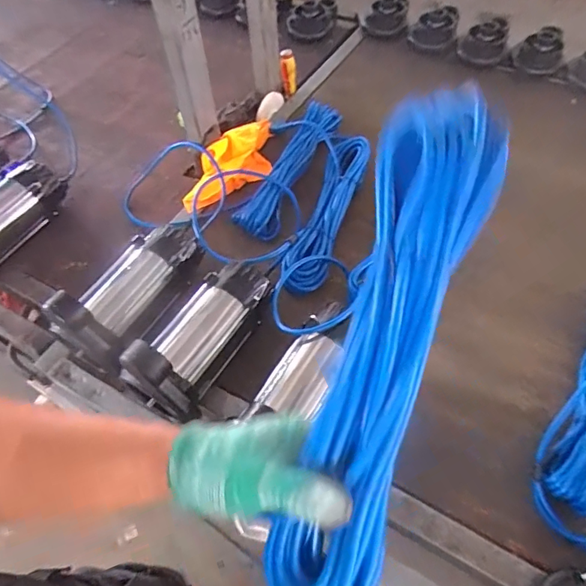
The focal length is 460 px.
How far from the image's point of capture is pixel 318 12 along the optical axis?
3.794 ft

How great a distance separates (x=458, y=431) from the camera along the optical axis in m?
0.65

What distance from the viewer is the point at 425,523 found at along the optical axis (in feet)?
1.83

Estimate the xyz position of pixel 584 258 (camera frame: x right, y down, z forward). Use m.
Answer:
(0.700, -0.083, 1.100)

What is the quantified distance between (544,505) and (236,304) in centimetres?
46.3

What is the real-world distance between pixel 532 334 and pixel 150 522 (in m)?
1.10

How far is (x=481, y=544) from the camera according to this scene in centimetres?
54.5

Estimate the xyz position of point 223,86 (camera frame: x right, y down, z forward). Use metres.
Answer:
(-0.184, -0.543, 1.207)

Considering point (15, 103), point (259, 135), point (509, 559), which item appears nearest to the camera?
point (509, 559)

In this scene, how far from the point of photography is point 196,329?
0.64m

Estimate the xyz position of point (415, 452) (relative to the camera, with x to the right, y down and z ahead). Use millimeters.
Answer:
(178, 231, 664)

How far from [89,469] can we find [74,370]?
1.244 feet

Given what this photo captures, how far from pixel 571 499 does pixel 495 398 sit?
15.4cm

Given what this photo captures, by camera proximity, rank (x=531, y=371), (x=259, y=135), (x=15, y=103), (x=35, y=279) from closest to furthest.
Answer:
(x=531, y=371)
(x=35, y=279)
(x=259, y=135)
(x=15, y=103)

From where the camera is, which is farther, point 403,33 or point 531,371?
point 403,33

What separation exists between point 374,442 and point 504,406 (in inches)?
16.26

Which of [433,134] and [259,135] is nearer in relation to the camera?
[433,134]

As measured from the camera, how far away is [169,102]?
3.452 ft

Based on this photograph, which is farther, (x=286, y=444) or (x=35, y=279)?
(x=35, y=279)

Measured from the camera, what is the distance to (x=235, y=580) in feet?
3.98

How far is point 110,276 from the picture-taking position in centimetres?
68.6

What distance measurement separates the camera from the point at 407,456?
665 mm

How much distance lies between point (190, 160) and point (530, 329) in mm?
693
